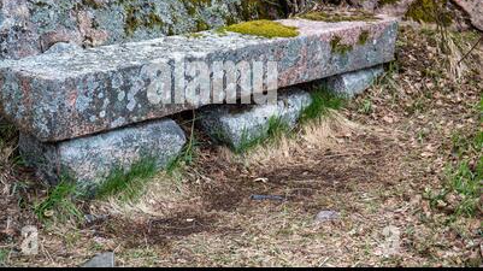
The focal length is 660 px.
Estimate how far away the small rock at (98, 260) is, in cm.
311.3
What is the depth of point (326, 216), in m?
3.60
